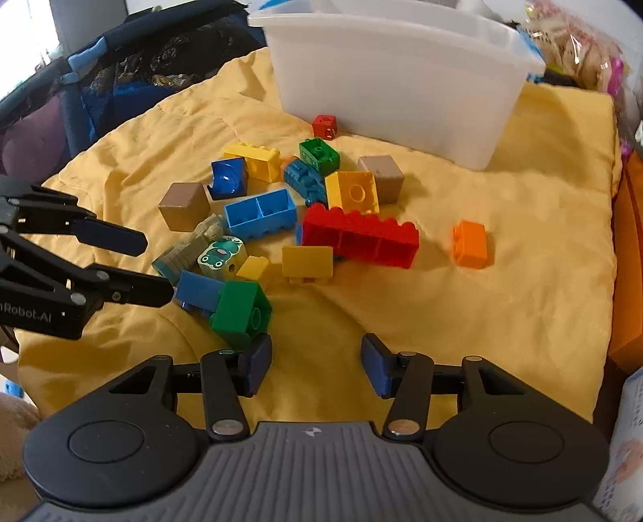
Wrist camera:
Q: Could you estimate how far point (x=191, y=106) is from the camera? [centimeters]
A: 34.6cm
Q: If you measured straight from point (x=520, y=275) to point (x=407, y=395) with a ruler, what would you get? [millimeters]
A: 175mm
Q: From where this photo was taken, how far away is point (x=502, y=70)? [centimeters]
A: 16.3cm
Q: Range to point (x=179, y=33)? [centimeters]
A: 44.0cm
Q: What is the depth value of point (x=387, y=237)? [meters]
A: 0.177m
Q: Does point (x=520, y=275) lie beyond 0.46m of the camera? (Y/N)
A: N
